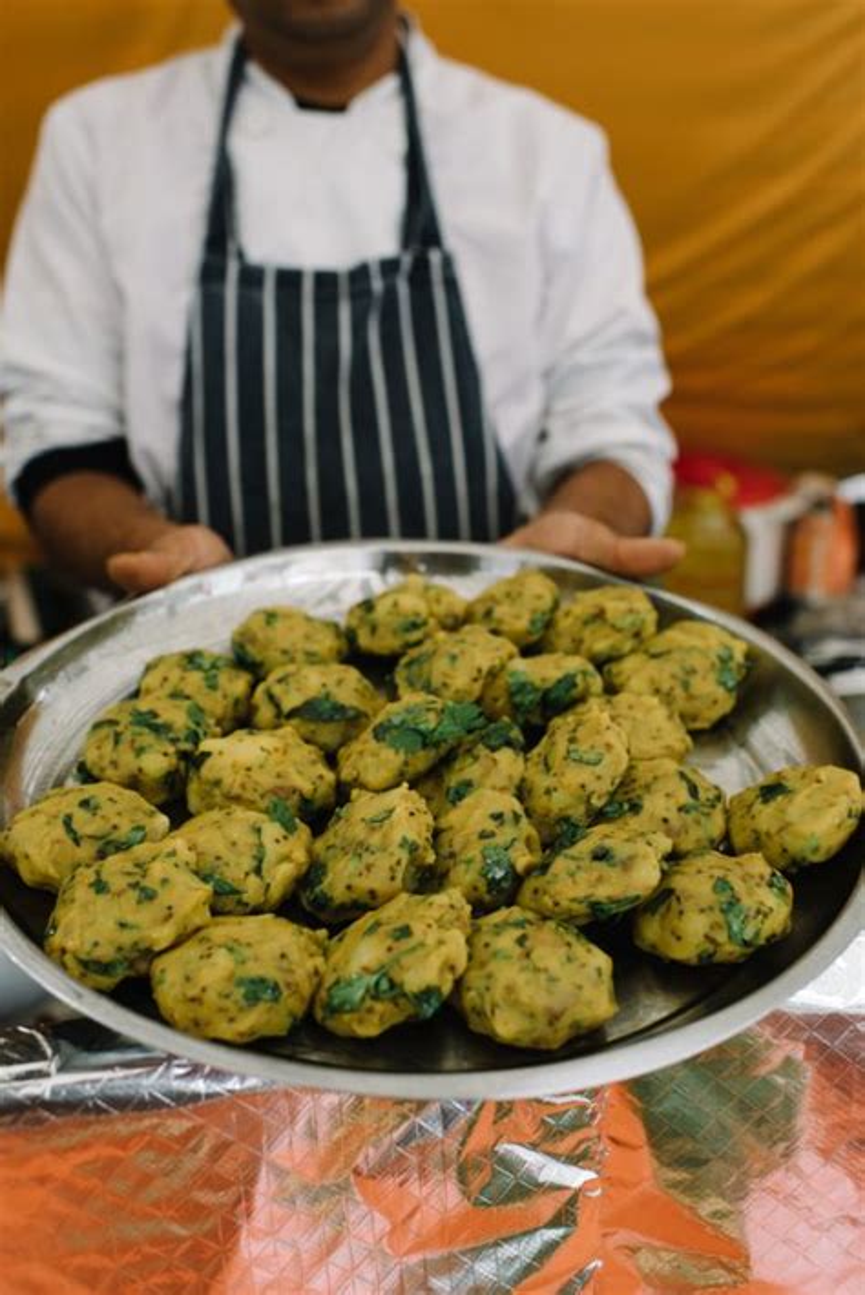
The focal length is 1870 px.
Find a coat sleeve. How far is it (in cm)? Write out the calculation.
Position in the image: (599, 334)
Endpoints: (581, 130), (654, 528)
Span in the image = sqrt((654 - 581)**2 + (528 - 130)**2) = 405 px
Actual span ~ 40.2 cm
Distance = focal length * actual span / span in the image = 1870 * 40.2 / 405 = 185.6 cm
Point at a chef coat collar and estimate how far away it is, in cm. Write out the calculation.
Position in the image: (367, 95)
Endpoints: (225, 73), (435, 68)
Span in the image = sqrt((435 - 225)**2 + (73 - 68)**2) = 210 px
Actual span ~ 20.6 cm
Distance = focal length * actual span / span in the image = 1870 * 20.6 / 210 = 183.4 cm
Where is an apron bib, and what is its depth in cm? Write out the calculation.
Position in the image: (336, 385)
Endpoints: (238, 42), (373, 535)
Span in the image = sqrt((373 - 238)**2 + (535 - 42)**2) = 511 px
Actual span ~ 49.1 cm
Distance = focal length * actual span / span in the image = 1870 * 49.1 / 511 = 179.7 cm
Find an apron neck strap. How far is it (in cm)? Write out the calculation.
Position in the image: (415, 170)
Endpoints: (214, 166), (427, 172)
Span in the image = sqrt((427 - 214)**2 + (172 - 166)**2) = 213 px
Actual span ~ 20.7 cm
Distance = focal length * actual span / span in the image = 1870 * 20.7 / 213 = 181.7 cm
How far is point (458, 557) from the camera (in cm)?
162.6
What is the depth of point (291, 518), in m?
1.818
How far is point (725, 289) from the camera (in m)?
2.358
